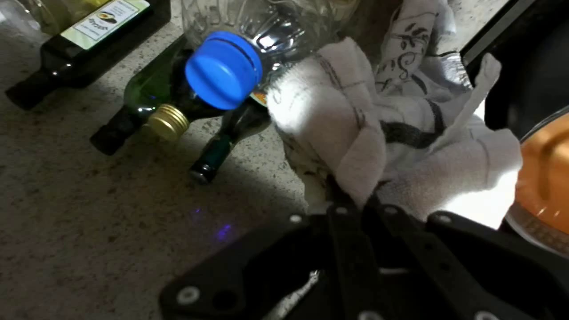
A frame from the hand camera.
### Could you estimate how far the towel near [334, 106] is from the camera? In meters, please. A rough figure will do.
About 0.15m

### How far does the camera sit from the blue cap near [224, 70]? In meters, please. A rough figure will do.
About 0.18m

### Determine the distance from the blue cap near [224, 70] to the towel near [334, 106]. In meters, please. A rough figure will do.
About 0.07m

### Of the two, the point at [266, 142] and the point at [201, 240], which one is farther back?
The point at [266, 142]

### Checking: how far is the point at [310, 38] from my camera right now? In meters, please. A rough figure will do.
About 0.21m

